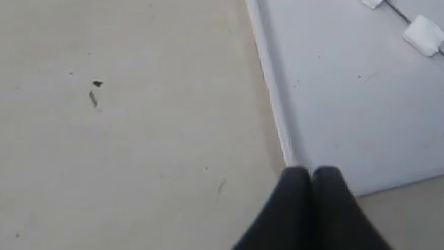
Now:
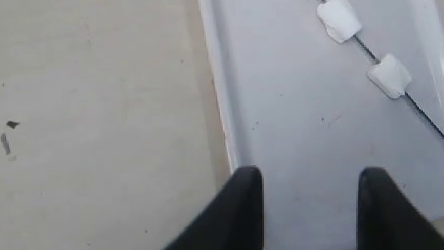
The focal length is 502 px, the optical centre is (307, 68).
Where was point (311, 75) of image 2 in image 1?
[346, 38]
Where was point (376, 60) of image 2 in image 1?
[408, 21]
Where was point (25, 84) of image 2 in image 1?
[105, 53]
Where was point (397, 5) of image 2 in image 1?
out of view
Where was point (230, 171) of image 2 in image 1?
[276, 121]
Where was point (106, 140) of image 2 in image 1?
[171, 96]
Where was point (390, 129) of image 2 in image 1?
[426, 84]
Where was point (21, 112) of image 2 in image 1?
[103, 73]
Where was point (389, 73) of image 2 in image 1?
[421, 32]
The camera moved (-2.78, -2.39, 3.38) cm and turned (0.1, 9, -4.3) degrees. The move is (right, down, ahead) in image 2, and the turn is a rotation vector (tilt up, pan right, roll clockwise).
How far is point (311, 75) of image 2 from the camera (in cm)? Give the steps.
Match in image 1: (346, 38)
Lens distortion: small
With the camera's turn undone = (346, 38) rotated by (-0.1, -9, 4.3) degrees = (269, 39)
Disparity in x = 269 - 311 = -42 px
Pixels from centre = 269 - 307 = -38 px
Depth = (focal length * move right - pixels from centre * move ahead) / disparity = (502 * (-2.78) - (-38) * 3.38) / (-42) = (-1395.56 - (-128.44)) / (-42) = -1267.12 / (-42) = 30.2 cm
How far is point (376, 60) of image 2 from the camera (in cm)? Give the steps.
Match in image 1: (408, 21)
Lens distortion: small
With the camera's turn undone = (408, 21) rotated by (-0.1, -9, 4.3) degrees = (331, 27)
Disparity in x = 331 - 376 = -45 px
Pixels from centre = 331 - 307 = 24 px
Depth = (focal length * move right - pixels from centre * move ahead) / disparity = (502 * (-2.78) - 24 * 3.38) / (-45) = (-1395.56 - 81.12) / (-45) = -1476.68 / (-45) = 32.8 cm
